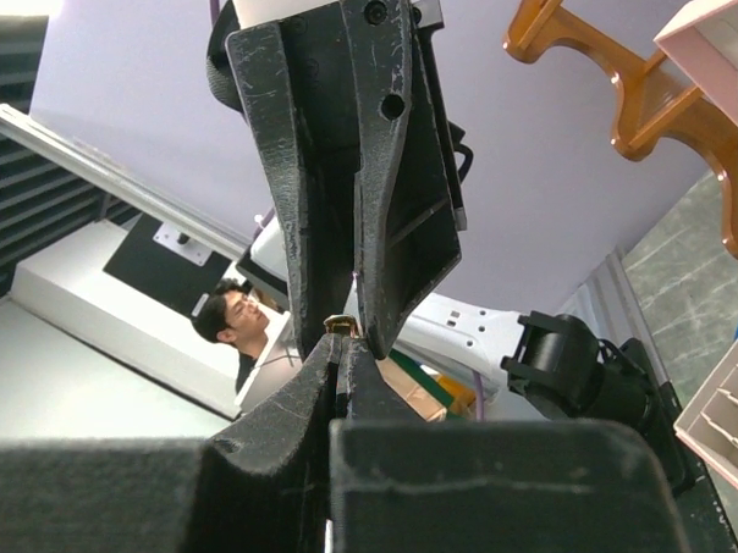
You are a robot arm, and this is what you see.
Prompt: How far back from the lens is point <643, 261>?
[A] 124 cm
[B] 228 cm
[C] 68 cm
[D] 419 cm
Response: [C] 68 cm

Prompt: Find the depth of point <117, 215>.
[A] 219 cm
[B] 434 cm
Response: [B] 434 cm

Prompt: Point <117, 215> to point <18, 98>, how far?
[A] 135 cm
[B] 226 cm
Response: [A] 135 cm

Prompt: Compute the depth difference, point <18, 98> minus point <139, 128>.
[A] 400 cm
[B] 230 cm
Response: [B] 230 cm

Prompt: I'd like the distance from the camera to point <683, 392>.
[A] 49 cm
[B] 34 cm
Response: [A] 49 cm

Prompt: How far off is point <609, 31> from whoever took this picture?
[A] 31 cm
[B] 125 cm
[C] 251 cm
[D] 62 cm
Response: [D] 62 cm

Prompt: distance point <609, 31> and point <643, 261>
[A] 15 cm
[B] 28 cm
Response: [B] 28 cm

